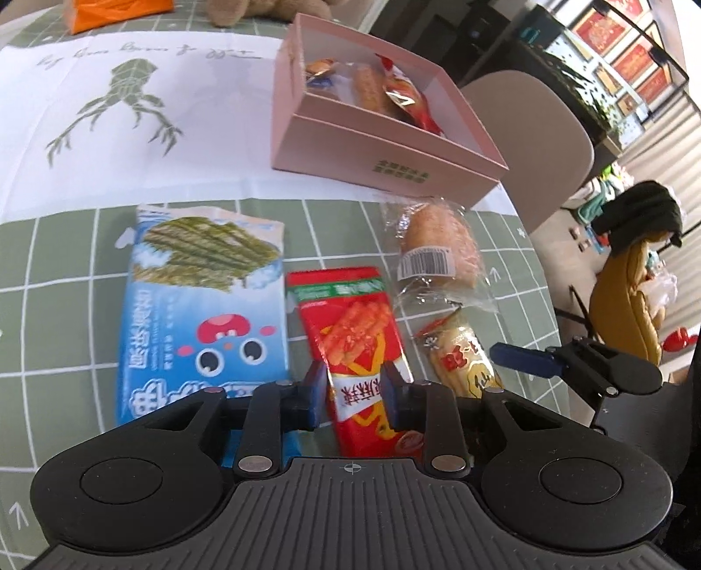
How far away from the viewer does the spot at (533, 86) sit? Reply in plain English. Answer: Looks like 61.1 cm.
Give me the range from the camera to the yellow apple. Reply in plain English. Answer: This image doesn't seem to have a yellow apple in it.
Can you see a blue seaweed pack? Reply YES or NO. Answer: YES.
